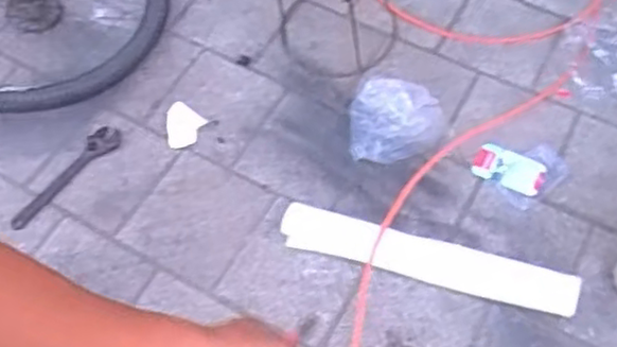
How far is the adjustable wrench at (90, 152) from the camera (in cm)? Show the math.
Opposite edges: (10, 222), (119, 130)
Physical size parallel to the image plane: about 31.2 cm
Size in pixels = sqrt((119 - 10)^2 + (222 - 130)^2) = 143 px
Focal length: about 720 px
Distance from the camera = focal length * physical size / size in pixels = 720 * 31.2 / 143 = 157.1 cm
